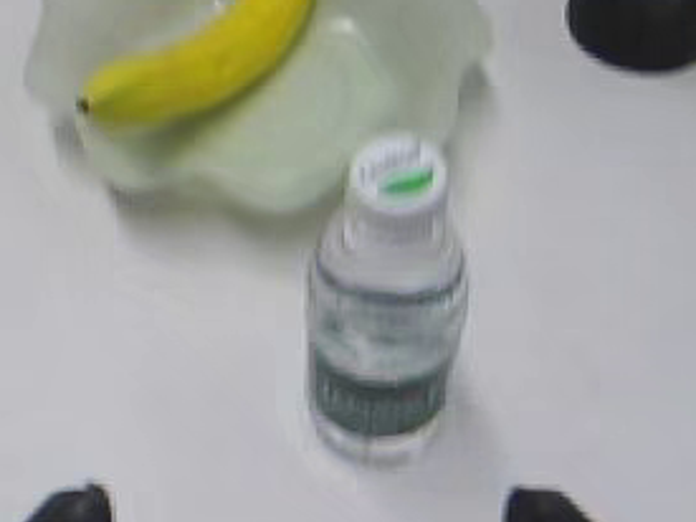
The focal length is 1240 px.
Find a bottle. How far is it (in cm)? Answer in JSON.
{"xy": [385, 269], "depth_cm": 40.5}
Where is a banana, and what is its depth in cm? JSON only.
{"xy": [183, 79], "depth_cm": 57.6}
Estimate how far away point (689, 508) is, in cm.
50.4
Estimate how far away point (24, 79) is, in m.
0.586
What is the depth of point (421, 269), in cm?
40.8
